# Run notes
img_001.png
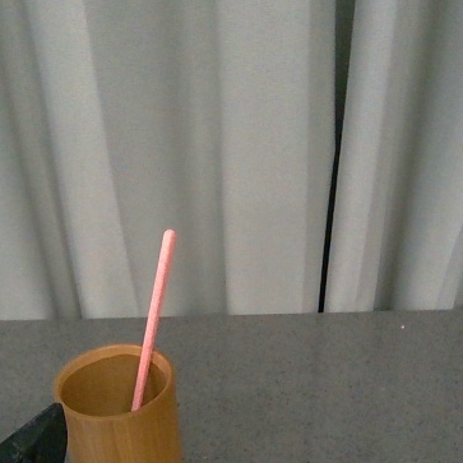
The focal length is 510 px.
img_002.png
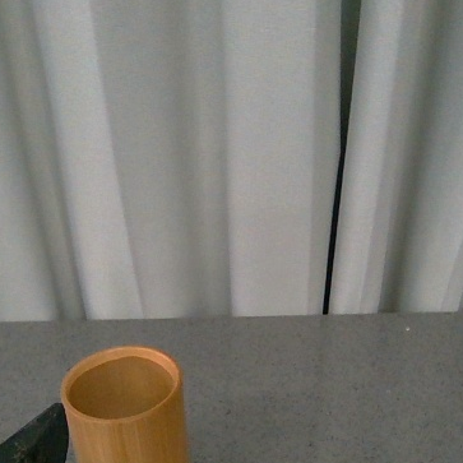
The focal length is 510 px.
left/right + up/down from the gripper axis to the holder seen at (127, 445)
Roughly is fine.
That's 70 millimeters left and 165 millimeters down.
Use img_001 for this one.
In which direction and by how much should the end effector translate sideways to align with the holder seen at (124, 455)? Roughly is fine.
It comes to 73 millimeters left.
